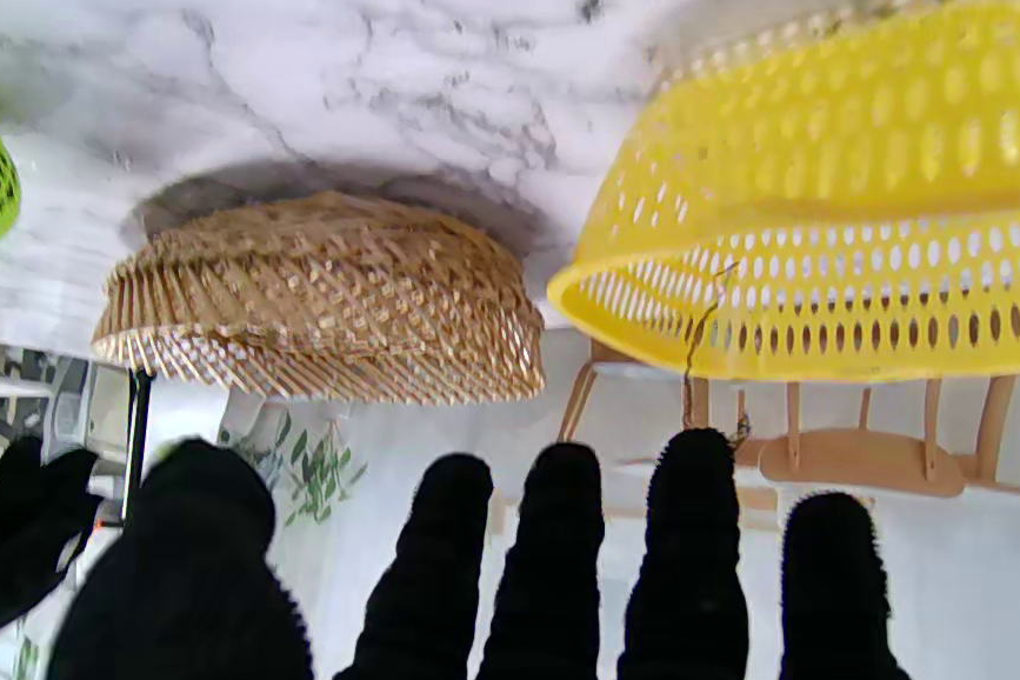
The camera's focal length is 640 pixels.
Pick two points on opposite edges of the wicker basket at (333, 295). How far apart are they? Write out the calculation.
True span ≈ 23.4 cm
Opposite edges: (107, 286), (532, 305)
Apparent span = √((532 - 107)² + (305 - 286)²) = 425 px
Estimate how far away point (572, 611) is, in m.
0.117
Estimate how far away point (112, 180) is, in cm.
31.1
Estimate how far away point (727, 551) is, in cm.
12.1
